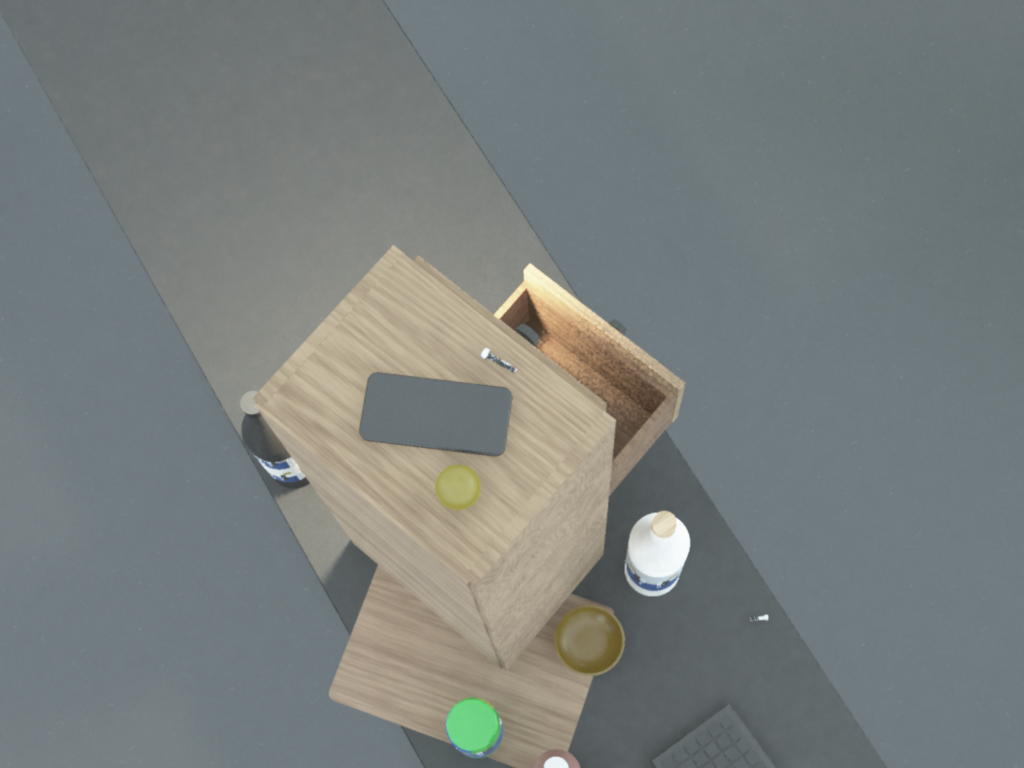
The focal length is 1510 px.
camera distance difference the bowl at pixel column 589, row 640 vs the bolt at pixel column 495, row 359 - 60 cm
dist the point at column 467, row 280 to the phone at pixel column 436, row 414 - 80 cm
sensor-to-point at column 400, row 567 distance - 185 cm
distant one of the phone at pixel column 436, row 414, the point at column 320, row 270 - The point at column 320, row 270
range to the jar at pixel column 474, row 727 - 191 cm
the point at column 149, row 50 observed depth - 236 cm
